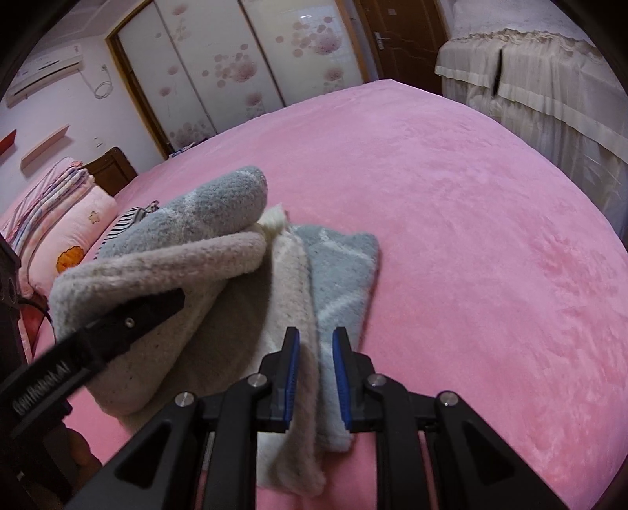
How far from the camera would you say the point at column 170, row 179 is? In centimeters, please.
85.7 cm.
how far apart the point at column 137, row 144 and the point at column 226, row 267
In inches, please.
96.9 in.
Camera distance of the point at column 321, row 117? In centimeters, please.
59.4 cm.
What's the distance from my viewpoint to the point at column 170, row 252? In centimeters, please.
10.5 cm.
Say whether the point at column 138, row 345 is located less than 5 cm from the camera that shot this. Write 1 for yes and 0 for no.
0
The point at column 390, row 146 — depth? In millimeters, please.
314 mm.
